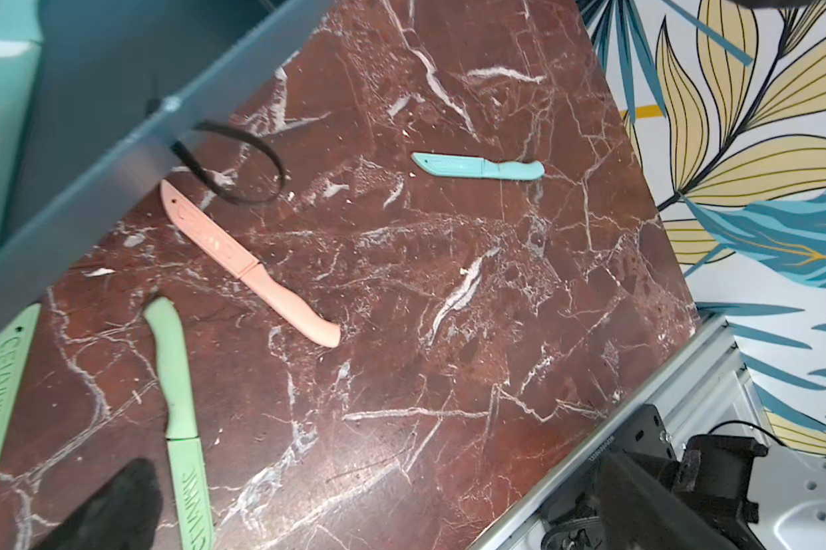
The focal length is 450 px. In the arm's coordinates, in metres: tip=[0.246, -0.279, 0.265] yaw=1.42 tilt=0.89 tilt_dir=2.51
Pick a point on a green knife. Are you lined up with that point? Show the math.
Green knife: pixel (162, 315)
Where the gripper would land if lowered vertically: (194, 398)
Gap right in the image ≈ -0.027 m
Gap up in the image ≈ 0.051 m
Image right, in the arm's axes = (cos(yaw), sin(yaw)) = (cos(1.42), sin(1.42)) = (0.150, 0.989)
Image up, in the arm's axes = (-sin(yaw), cos(yaw)) = (-0.989, 0.150)
Move = gap right * image right + gap up * image up = -0.027 * (0.150, 0.989) + 0.051 * (-0.989, 0.150) = (-0.054, -0.019) m
New position = tip + move = (0.246, -0.279) + (-0.054, -0.019) = (0.192, -0.298) m
Length of the move = sqrt((-0.054)^2 + (-0.019)^2) = 0.057 m
Lined up (within 0.02 m)? 0.057 >= 0.02, so no
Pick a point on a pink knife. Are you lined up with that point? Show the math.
Pink knife: pixel (188, 218)
Where the gripper would land if lowered vertically: (194, 398)
Gap right in the image ≈ -0.018 m
Gap up in the image ≈ 0.116 m
Image right, in the arm's axes = (cos(yaw), sin(yaw)) = (cos(1.42), sin(1.42)) = (0.150, 0.989)
Image up, in the arm's axes = (-sin(yaw), cos(yaw)) = (-0.989, 0.150)
Move = gap right * image right + gap up * image up = -0.018 * (0.150, 0.989) + 0.116 * (-0.989, 0.150) = (-0.117, 0.000) m
New position = tip + move = (0.246, -0.279) + (-0.117, 0.000) = (0.129, -0.279) m
Length of the move = sqrt((-0.117)^2 + 0.000^2) = 0.117 m
Lined up (within 0.02 m)? 0.117 >= 0.02, so no
